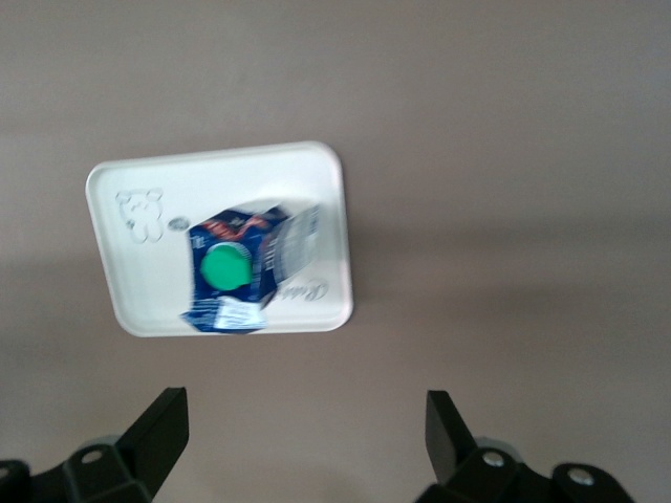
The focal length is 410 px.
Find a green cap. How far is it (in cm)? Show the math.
Location: (226, 264)
Edges: (200, 267), (251, 267)
Apparent span = 251 − 200 = 51 px
Real span ≈ 4.3 cm
Distance from the camera = focal length × real span ÷ apparent span = 410 × 4.3 ÷ 51 = 34.6 cm
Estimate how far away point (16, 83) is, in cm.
47.1
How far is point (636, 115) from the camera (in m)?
0.40
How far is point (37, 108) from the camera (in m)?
0.48
